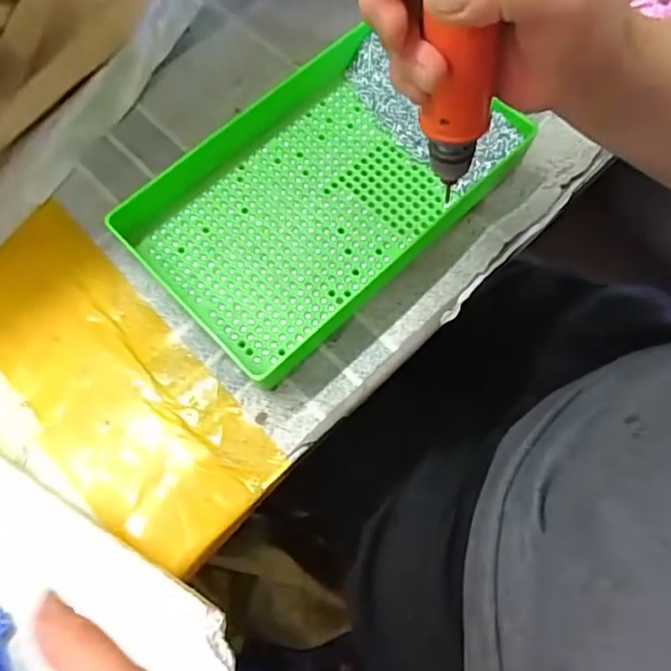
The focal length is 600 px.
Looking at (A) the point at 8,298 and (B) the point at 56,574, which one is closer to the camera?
(B) the point at 56,574

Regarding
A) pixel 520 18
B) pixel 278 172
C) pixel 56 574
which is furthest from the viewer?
pixel 278 172

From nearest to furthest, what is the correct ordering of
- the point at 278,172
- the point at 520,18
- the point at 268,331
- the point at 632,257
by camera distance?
the point at 520,18, the point at 268,331, the point at 278,172, the point at 632,257

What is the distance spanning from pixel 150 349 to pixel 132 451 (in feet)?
0.21

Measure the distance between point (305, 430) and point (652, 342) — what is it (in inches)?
11.91

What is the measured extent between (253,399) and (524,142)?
0.777 ft

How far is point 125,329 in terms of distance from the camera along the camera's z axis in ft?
1.25

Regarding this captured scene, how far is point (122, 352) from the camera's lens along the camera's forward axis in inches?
14.81

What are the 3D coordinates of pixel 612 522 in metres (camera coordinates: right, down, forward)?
(0.131, 0.088, 0.282)

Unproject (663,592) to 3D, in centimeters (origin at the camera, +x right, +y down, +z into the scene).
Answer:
(12.6, 9.9, 22.9)

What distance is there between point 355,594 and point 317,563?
14.2 centimetres

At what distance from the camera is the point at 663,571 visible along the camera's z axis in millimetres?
235

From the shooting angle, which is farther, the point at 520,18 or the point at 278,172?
the point at 278,172

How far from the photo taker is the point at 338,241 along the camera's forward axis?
1.274 ft

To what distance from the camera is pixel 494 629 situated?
36.9 cm

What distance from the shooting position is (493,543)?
1.261 feet

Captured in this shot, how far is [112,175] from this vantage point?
41.6 centimetres

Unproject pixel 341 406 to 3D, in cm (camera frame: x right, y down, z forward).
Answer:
(0.4, 4.3, 36.1)

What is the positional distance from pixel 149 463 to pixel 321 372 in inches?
4.49

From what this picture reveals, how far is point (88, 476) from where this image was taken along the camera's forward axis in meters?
0.35

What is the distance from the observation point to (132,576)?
1.026ft

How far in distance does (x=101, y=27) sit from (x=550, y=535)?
0.44 meters

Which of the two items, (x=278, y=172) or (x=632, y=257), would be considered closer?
(x=278, y=172)
